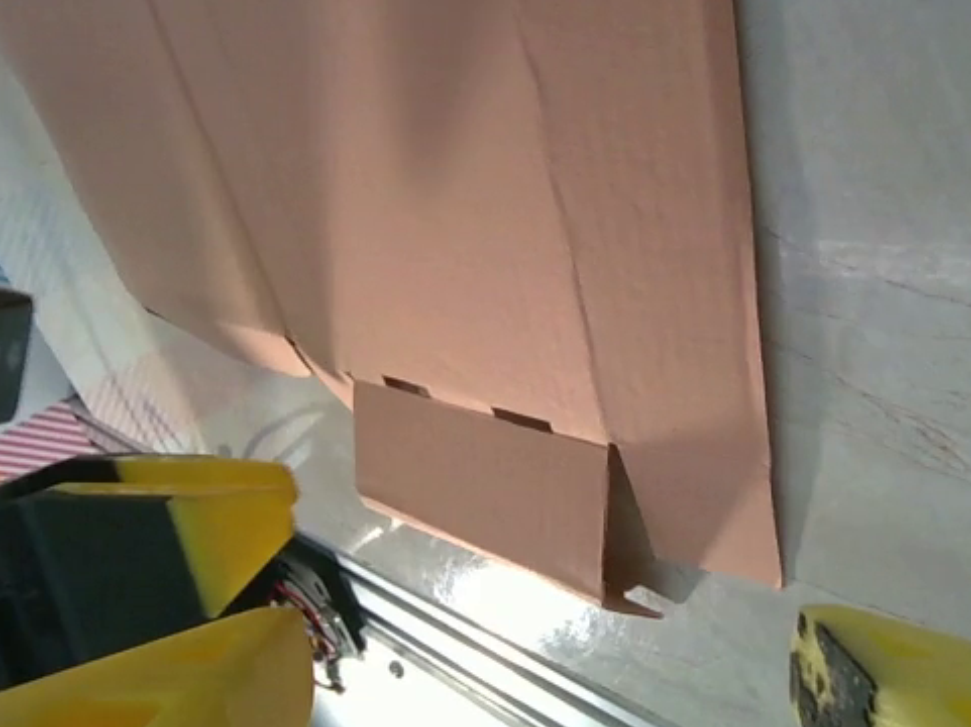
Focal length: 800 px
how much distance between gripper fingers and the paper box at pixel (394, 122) roughly 146 millimetres
